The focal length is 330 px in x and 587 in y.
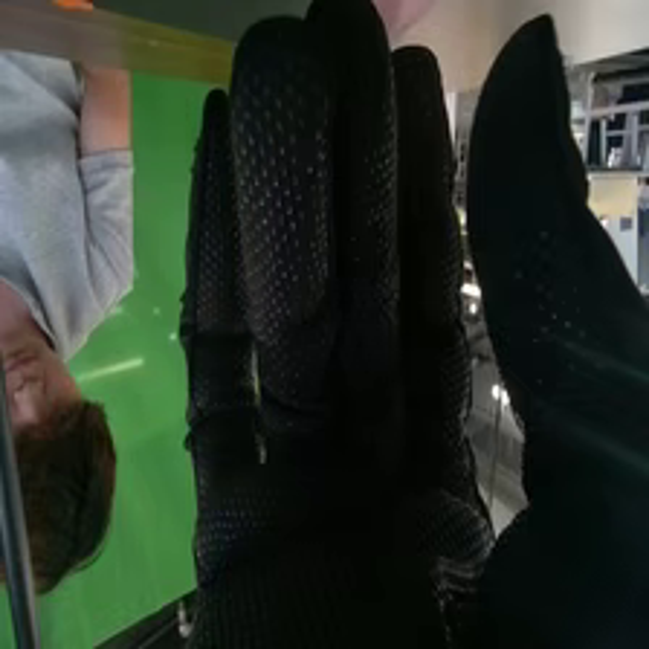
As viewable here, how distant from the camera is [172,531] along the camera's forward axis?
1.328 metres

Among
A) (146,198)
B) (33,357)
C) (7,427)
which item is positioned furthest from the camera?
(146,198)

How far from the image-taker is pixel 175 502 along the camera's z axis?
1.322 meters

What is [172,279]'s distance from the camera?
48.15 inches

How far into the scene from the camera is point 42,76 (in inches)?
24.85

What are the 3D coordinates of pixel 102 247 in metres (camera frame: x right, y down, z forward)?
(-0.505, -0.094, 0.729)

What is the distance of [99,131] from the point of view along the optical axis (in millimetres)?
703

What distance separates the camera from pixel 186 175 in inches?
48.18

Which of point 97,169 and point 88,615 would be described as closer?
point 97,169

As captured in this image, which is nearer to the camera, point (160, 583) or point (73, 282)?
point (73, 282)

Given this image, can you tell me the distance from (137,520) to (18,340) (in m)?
0.754

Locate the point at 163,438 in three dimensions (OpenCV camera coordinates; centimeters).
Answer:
(-63.5, 25.5, 126.2)

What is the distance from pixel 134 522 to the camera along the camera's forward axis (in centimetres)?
123.2

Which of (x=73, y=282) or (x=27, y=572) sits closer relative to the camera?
(x=27, y=572)

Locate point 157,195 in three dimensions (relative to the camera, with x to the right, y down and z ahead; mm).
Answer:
(-602, -253, 1154)

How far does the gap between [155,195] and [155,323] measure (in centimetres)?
25.9

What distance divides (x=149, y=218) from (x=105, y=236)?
1.441 feet

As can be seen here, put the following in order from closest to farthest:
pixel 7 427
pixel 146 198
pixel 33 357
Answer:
1. pixel 7 427
2. pixel 33 357
3. pixel 146 198

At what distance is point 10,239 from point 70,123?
0.557ft

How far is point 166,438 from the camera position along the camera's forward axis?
1.271m

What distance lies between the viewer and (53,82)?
0.646 metres

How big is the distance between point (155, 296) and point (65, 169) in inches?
21.48

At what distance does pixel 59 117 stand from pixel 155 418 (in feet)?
2.409
